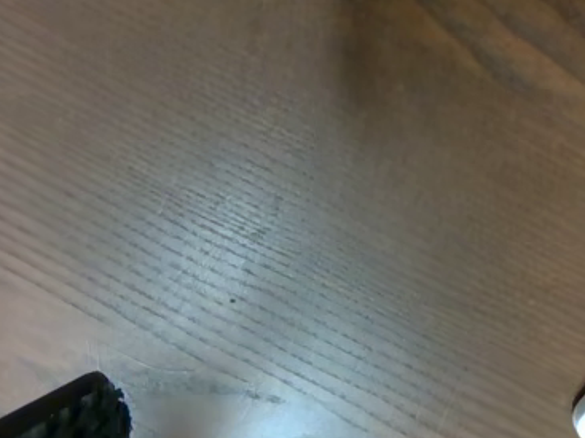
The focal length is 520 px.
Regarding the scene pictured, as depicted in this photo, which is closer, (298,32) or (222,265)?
(298,32)

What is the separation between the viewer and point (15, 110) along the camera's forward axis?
23.9 centimetres

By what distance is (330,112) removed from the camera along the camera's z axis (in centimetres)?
22.3

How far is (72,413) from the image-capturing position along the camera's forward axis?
0.09 meters

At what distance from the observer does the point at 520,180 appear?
21.9 centimetres

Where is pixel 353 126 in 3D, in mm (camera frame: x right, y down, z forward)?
(27, -40, 223)

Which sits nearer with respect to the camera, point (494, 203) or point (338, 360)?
point (494, 203)

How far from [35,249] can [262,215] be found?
104mm

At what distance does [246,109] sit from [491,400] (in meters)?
0.18

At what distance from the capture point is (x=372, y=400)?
0.25 meters

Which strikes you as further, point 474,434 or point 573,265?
point 474,434

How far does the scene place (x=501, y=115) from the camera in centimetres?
21.4

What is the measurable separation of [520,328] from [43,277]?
0.22 meters

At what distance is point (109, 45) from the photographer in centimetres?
22.8

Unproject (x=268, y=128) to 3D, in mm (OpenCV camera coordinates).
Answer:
(-9, -39, 228)

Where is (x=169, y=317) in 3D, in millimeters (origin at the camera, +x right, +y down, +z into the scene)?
(-56, 46, 253)

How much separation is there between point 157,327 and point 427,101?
0.533 ft

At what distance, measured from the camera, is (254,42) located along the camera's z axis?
220mm

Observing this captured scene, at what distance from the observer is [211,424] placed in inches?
10.39

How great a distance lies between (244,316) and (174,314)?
1.29 inches

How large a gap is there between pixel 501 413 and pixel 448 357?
0.138 feet
